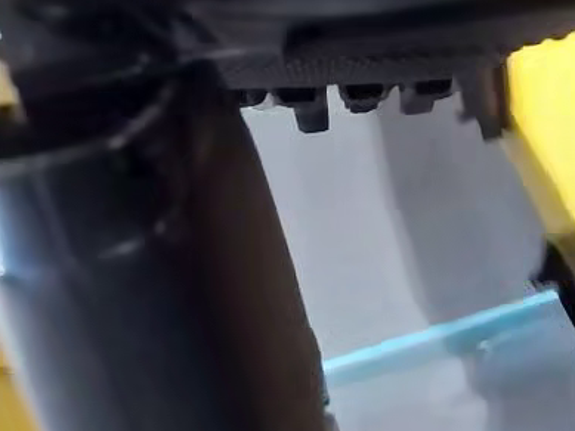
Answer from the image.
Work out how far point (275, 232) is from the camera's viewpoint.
Close to 62 mm.
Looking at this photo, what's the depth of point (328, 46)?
Its depth is about 57 mm.
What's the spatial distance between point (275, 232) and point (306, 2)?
Approximately 30 mm.
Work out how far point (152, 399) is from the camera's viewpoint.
About 52 mm from the camera.
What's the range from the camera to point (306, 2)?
It's roughly 50 mm from the lens.
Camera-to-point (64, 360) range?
About 51 mm from the camera.
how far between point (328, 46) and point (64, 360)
The distance is about 49 mm.
